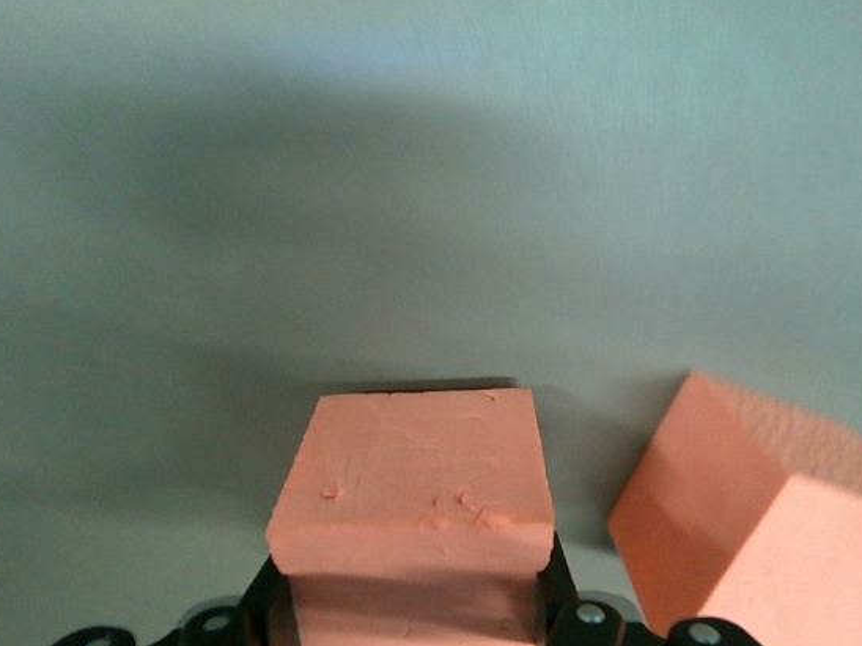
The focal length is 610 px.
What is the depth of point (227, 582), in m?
0.21
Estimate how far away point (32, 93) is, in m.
0.16
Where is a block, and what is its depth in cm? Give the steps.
Location: (412, 525)
Opposite edges: (271, 549), (551, 549)
Apparent size = 551 - 271 = 280 px
Actual size ≈ 5.9 cm
Distance from the camera = focal length · actual size / apparent size = 610 · 5.9 / 280 = 12.9 cm
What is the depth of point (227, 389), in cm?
18.7
